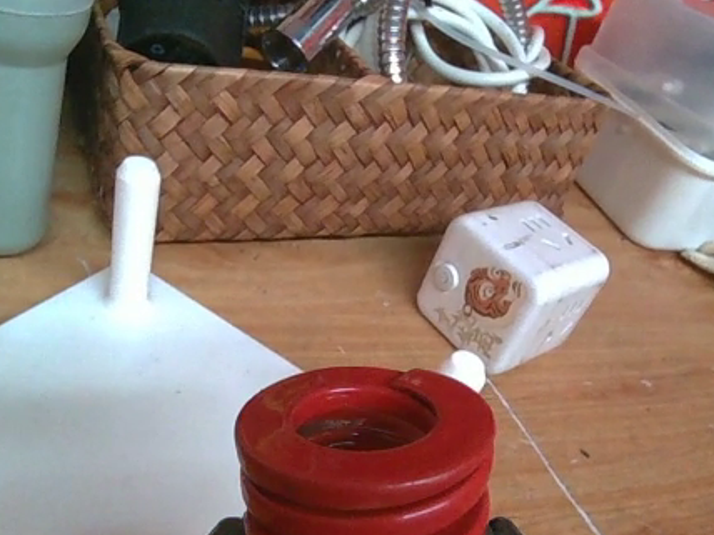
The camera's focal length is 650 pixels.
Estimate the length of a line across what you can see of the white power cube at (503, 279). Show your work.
Actual size: about 7.5 cm
Edge pixels: (446, 235), (570, 331)
Size in the image = sqrt((570 - 446)^2 + (331 - 235)^2) = 157 px
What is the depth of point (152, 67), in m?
0.24
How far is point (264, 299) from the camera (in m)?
0.29
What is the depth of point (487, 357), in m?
0.29
